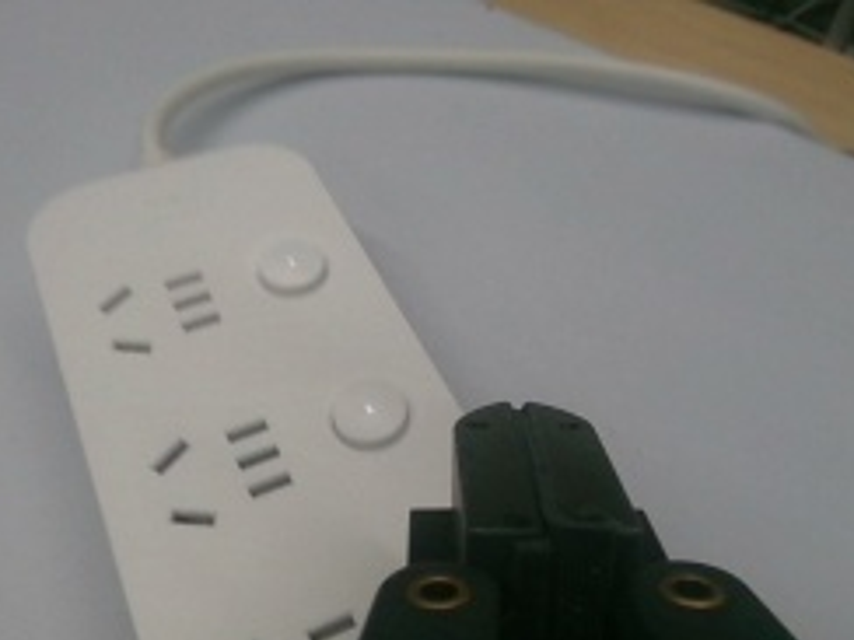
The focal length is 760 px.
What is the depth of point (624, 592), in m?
0.072
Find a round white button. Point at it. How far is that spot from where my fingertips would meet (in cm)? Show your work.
Where the fingertips would meet: at (493, 463), depth ≈ 11.2 cm
Round white button: at (369, 410), depth ≈ 14.5 cm
Forward = object depth − fingertip depth = 14.5 − 11.2 = 3.3 cm
Right of the fingertips ≈ -2.1 cm
Down from the fingertips ≈ -0.8 cm
Distance = √(forward² + right² + down²) = √(3.3² + (-2.1)² + (-0.8)²) = 4.0 cm
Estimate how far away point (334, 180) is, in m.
0.232
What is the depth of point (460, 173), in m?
0.237
